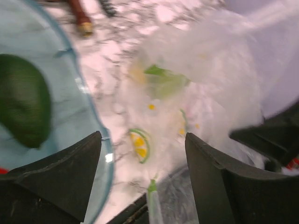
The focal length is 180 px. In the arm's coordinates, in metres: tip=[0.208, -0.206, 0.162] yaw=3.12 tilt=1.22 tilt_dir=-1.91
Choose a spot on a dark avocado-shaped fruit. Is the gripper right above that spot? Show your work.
Dark avocado-shaped fruit: pixel (23, 107)
Where the gripper would land: (78, 145)
Offset right in the picture ≈ -0.077 m
Offset up in the picture ≈ 0.031 m
Picture right, in the arm's axes = (cos(yaw), sin(yaw)) = (cos(3.12), sin(3.12)) = (-1.000, 0.022)
Picture up, in the arm's axes = (-sin(yaw), cos(yaw)) = (-0.022, -1.000)
Move = offset right · picture right + offset up · picture up = -0.077 · (-1.000, 0.022) + 0.031 · (-0.022, -1.000) = (0.076, -0.033) m
Target = tip + move = (0.208, -0.206) + (0.076, -0.033) = (0.284, -0.239) m
Distance to move = √(0.076² + (-0.033)²) = 0.083 m
Lined up (within 0.02 m)? 0.083 ≥ 0.02, so no
